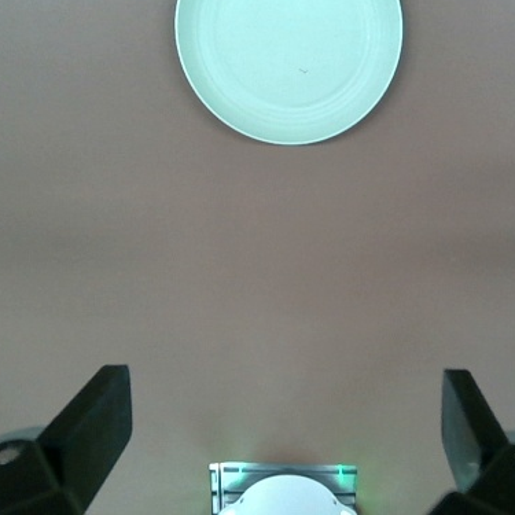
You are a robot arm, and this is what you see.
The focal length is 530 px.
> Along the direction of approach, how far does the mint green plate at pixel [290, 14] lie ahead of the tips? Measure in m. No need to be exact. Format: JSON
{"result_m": 0.41}
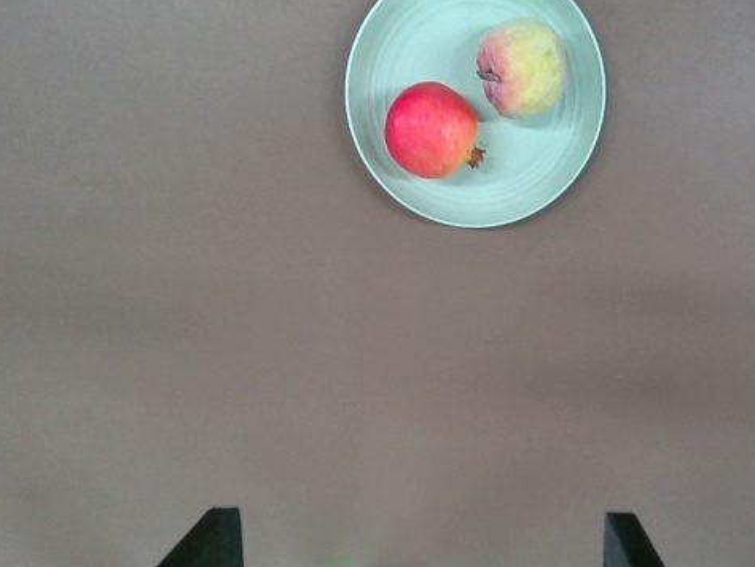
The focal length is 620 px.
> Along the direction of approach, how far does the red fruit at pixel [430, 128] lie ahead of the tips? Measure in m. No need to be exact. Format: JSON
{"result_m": 0.35}
